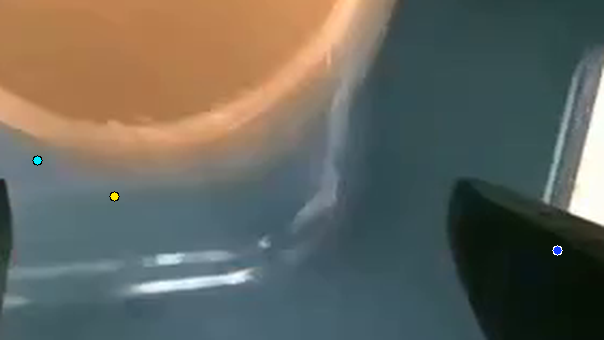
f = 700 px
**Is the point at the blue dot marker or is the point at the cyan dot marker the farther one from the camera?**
The point at the cyan dot marker

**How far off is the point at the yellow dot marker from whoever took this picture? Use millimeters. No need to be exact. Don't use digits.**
Two hundred seventeen millimetres

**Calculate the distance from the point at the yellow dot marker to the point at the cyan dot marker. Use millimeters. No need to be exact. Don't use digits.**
Twenty-eight millimetres

